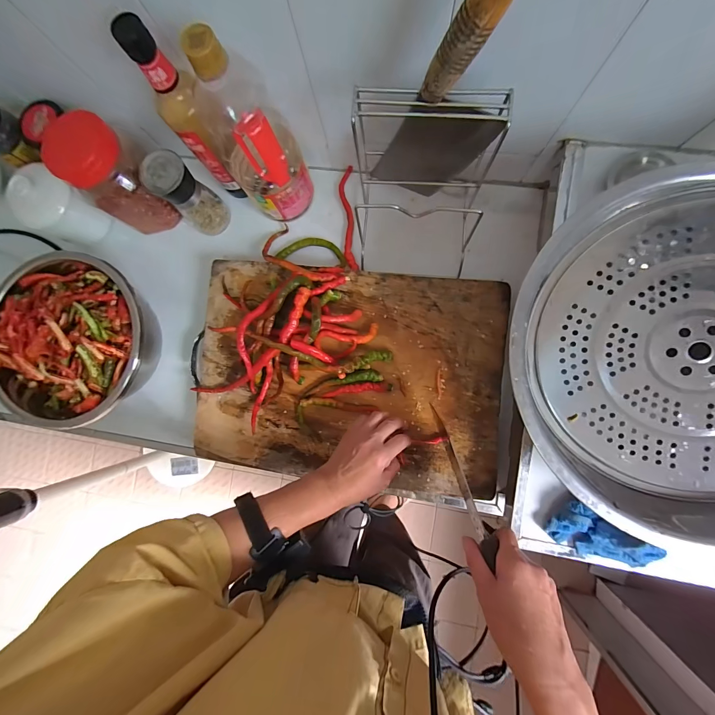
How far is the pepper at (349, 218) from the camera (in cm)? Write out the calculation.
Edges: (347, 167), (353, 271)
True span ~ 16.9 cm
Span in pixels = sqrt((353 - 347)**2 + (271 - 167)**2) = 104 px
Focal length ~ 320 px
Distance from the camera = focal length * true span / span in pixels = 320 * 16.9 / 104 = 52.0 cm
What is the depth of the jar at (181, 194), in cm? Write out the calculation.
Edges: (145, 156), (222, 232)
True span ~ 16.5 cm
Span in pixels = sqrt((222 - 145)**2 + (232 - 156)**2) = 108 px
Distance from the camera = focal length * true span / span in pixels = 320 * 16.5 / 108 = 48.9 cm
